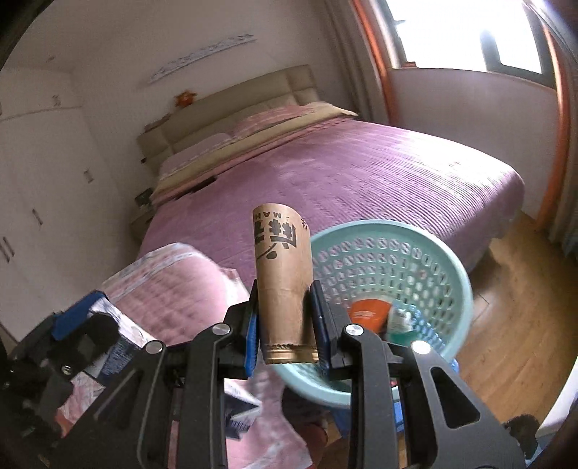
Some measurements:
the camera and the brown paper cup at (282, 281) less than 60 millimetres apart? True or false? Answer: False.
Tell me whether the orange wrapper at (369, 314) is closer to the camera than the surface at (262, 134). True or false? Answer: True.
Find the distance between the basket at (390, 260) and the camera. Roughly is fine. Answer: 34 centimetres.
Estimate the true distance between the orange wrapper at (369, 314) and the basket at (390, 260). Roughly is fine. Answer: 10 centimetres.
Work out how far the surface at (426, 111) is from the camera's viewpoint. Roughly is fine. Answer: 138 centimetres.
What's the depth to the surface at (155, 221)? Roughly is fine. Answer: 124 centimetres.
